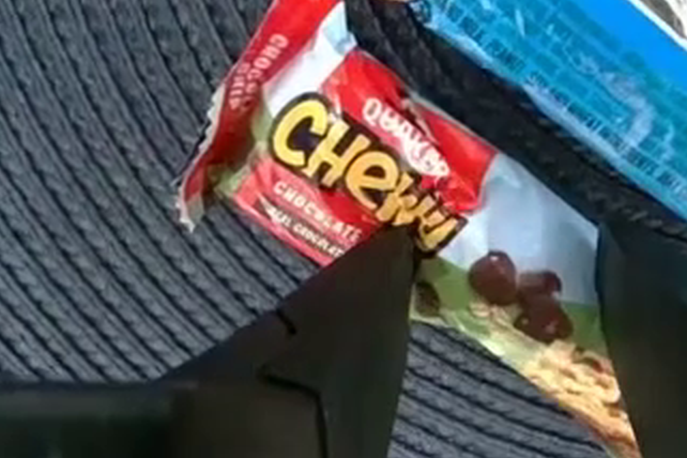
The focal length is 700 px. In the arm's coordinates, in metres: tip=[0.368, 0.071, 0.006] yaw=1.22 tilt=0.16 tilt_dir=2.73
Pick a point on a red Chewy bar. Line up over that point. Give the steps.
Red Chewy bar: pixel (364, 180)
Spot straight below the gripper: (507, 256)
Error right in the image: about -0.022 m
Error up in the image: about 0.013 m
Image right, in the arm's axes = (cos(yaw), sin(yaw)) = (cos(1.22), sin(1.22)) = (0.344, 0.939)
Image up, in the arm's axes = (-sin(yaw), cos(yaw)) = (-0.939, 0.344)
Move = error right * image right + error up * image up = -0.022 * (0.344, 0.939) + 0.013 * (-0.939, 0.344) = (-0.020, -0.016) m
Target = tip + move = (0.368, 0.071) + (-0.020, -0.016) = (0.348, 0.055) m
Distance to move = sqrt((-0.020)^2 + (-0.016)^2) = 0.026 m
Already lined up (within 0.02 m)? 0.026 >= 0.02, so no
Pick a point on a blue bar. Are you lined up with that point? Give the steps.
Blue bar: pixel (675, 110)
Spot straight below the gripper: (507, 256)
Error right in the image: about 0.022 m
Error up in the image: about 0.024 m
Image right, in the arm's axes = (cos(yaw), sin(yaw)) = (cos(1.22), sin(1.22)) = (0.344, 0.939)
Image up, in the arm's axes = (-sin(yaw), cos(yaw)) = (-0.939, 0.344)
Move = error right * image right + error up * image up = 0.022 * (0.344, 0.939) + 0.024 * (-0.939, 0.344) = (-0.015, 0.029) m
Target = tip + move = (0.368, 0.071) + (-0.015, 0.029) = (0.353, 0.100) m
Distance to move = sqrt((-0.015)^2 + 0.029^2) = 0.033 m
Lined up (within 0.02 m)? 0.033 >= 0.02, so no
